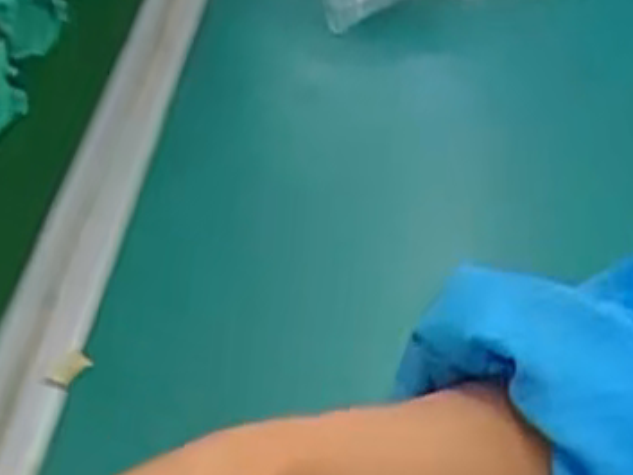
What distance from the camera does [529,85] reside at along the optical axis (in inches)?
36.41

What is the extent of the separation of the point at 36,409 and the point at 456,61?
425mm

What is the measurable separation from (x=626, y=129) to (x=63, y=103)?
1.695ft

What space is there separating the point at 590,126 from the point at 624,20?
0.133 metres

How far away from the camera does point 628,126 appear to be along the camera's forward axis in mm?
1086

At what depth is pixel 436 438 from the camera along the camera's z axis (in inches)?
11.83

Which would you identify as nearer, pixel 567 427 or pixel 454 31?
pixel 567 427

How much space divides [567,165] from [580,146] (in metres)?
0.024

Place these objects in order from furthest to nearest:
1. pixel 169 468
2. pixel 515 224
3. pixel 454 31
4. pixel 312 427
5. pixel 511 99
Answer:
pixel 515 224 → pixel 511 99 → pixel 454 31 → pixel 312 427 → pixel 169 468

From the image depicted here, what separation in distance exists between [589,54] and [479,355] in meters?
0.665

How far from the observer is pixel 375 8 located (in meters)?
0.773

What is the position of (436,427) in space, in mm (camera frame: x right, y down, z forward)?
(28, 45, 304)

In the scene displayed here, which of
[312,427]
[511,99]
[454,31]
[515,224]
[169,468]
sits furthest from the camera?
[515,224]

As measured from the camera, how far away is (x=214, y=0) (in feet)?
2.564

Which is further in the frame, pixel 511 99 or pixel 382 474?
pixel 511 99

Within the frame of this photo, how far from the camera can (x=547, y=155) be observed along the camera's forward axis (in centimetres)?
104.2

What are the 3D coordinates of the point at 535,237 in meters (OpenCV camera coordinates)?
(0.191, 0.000, 1.141)

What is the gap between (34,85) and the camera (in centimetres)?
76.6

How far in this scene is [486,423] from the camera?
0.311 metres

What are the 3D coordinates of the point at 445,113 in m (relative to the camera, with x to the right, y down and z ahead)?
(0.088, -0.085, 0.887)

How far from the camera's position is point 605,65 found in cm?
97.9

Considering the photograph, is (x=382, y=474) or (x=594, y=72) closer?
(x=382, y=474)
